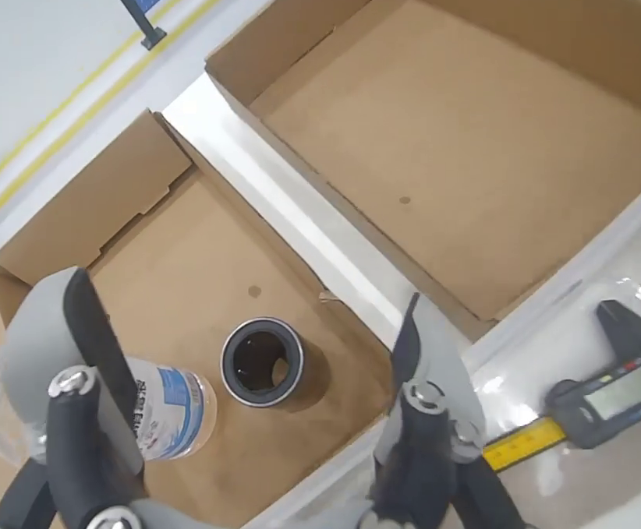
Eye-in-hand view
Operator: Tell which is farther away: the surface at (296, 107) or the surface at (619, 70).
Robot: The surface at (296, 107)
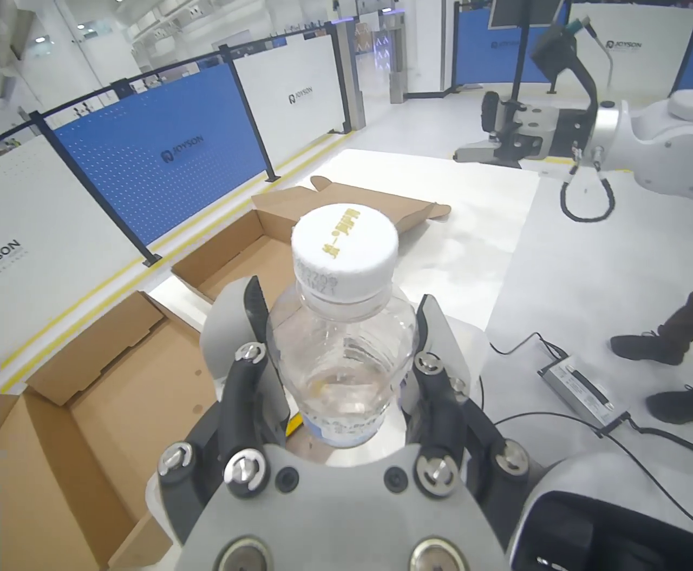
Operator: Tell which is farther away: the white cap at (345, 243) or the surface at (534, 393).
Robot: The surface at (534, 393)
